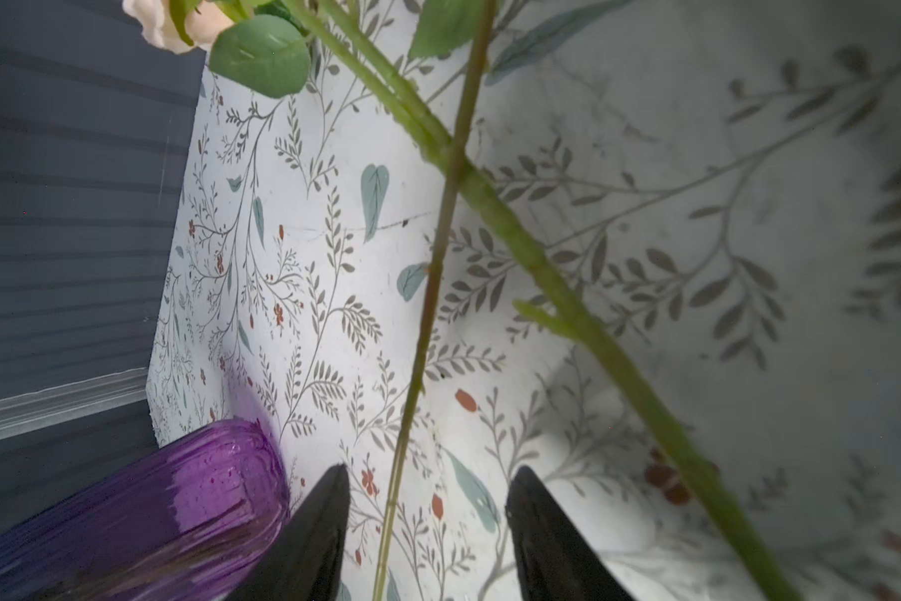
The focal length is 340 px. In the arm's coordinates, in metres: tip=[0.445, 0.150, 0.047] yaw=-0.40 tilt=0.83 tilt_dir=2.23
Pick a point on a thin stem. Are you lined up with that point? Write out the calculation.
Thin stem: pixel (424, 322)
Where the gripper would land if lowered straight down: (491, 437)
Gap right in the image ~ -0.031 m
Gap up in the image ~ 0.035 m
Image right, in the arm's axes = (cos(yaw), sin(yaw)) = (cos(-0.40), sin(-0.40)) = (0.921, -0.389)
Image up, in the arm's axes = (-sin(yaw), cos(yaw)) = (0.389, 0.921)
Move = gap right * image right + gap up * image up = -0.031 * (0.921, -0.389) + 0.035 * (0.389, 0.921) = (-0.015, 0.044) m
Target = tip + move = (0.445, 0.150) + (-0.015, 0.044) = (0.430, 0.194) m
Distance to move = sqrt((-0.015)**2 + 0.044**2) = 0.046 m
Lined up (within 0.02 m)? 0.046 >= 0.02, so no
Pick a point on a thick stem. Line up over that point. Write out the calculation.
Thick stem: pixel (539, 271)
Where the gripper would land if lowered straight down: (491, 437)
Gap right in the image ~ 0.017 m
Gap up in the image ~ 0.056 m
Image right, in the arm's axes = (cos(yaw), sin(yaw)) = (cos(-0.40), sin(-0.40)) = (0.921, -0.389)
Image up, in the arm's axes = (-sin(yaw), cos(yaw)) = (0.389, 0.921)
Move = gap right * image right + gap up * image up = 0.017 * (0.921, -0.389) + 0.056 * (0.389, 0.921) = (0.037, 0.045) m
Target = tip + move = (0.445, 0.150) + (0.037, 0.045) = (0.482, 0.195) m
Distance to move = sqrt(0.037**2 + 0.045**2) = 0.058 m
Lined up before moving (within 0.02 m)? 0.058 >= 0.02, so no
